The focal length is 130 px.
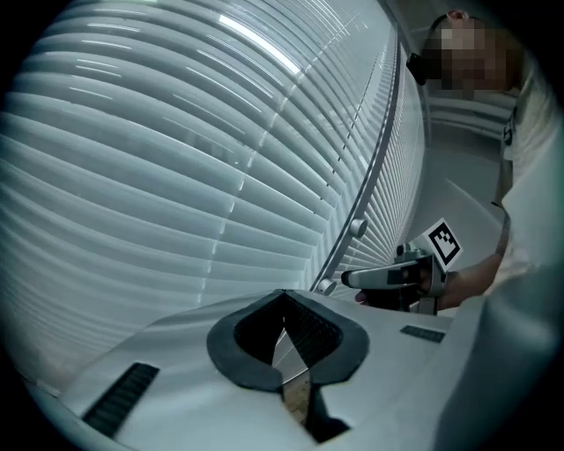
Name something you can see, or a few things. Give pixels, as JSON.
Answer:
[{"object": "slats", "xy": [176, 158]}]

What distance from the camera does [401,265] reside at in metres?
0.142

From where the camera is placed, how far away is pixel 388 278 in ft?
0.473

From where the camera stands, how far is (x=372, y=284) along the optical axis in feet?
0.496

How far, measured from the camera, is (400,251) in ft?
0.639
